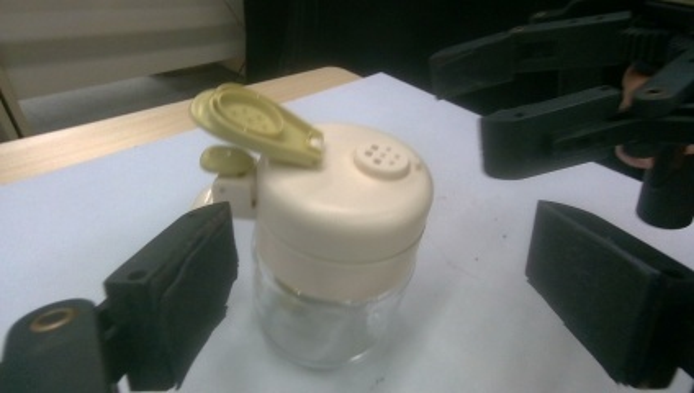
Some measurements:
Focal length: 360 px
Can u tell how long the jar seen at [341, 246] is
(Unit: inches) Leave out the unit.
5.2

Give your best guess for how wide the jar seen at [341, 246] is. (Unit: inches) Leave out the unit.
2.8

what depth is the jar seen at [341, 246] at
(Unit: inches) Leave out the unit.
5.2

